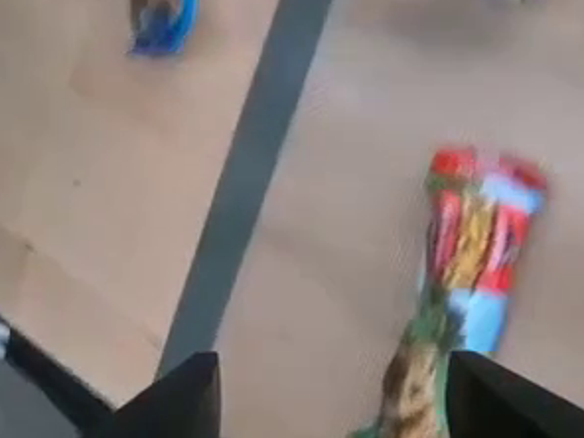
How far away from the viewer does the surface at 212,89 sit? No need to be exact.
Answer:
29 cm.
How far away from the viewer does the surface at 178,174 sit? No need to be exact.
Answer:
30 cm.
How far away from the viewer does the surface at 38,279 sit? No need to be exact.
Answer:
35 cm.
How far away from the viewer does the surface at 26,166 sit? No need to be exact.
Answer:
36 cm.
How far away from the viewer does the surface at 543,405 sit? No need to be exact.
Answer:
8 cm.
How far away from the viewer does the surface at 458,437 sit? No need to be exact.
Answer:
9 cm.
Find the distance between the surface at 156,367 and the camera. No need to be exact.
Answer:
31 cm.
